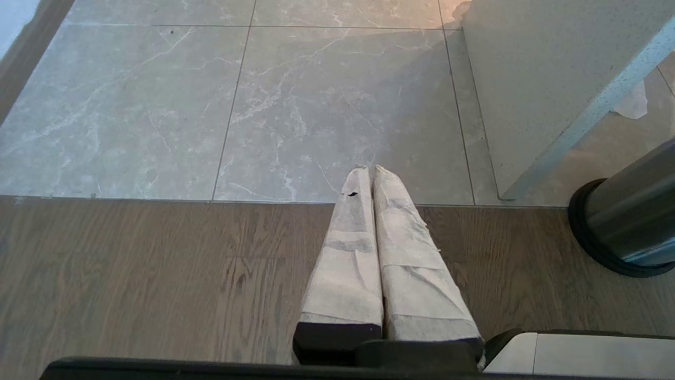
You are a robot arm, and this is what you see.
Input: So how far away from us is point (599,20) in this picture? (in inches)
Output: 19.2 inches
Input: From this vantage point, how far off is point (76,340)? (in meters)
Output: 0.662 meters
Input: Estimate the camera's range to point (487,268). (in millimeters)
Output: 731 millimeters
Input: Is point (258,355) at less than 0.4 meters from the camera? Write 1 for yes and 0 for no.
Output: 0
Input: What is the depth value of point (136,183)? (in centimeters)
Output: 81.8 centimeters
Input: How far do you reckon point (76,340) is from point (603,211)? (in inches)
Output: 42.7 inches
